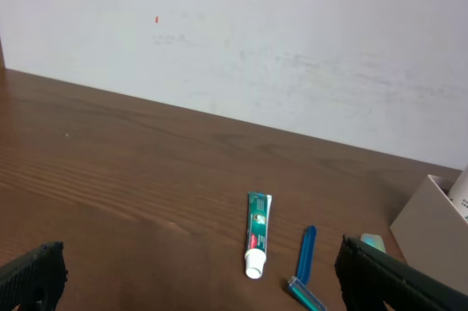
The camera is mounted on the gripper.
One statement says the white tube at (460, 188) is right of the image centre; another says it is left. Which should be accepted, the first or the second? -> the first
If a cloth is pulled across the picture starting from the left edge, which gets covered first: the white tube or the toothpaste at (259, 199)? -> the toothpaste
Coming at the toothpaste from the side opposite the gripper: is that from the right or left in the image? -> right
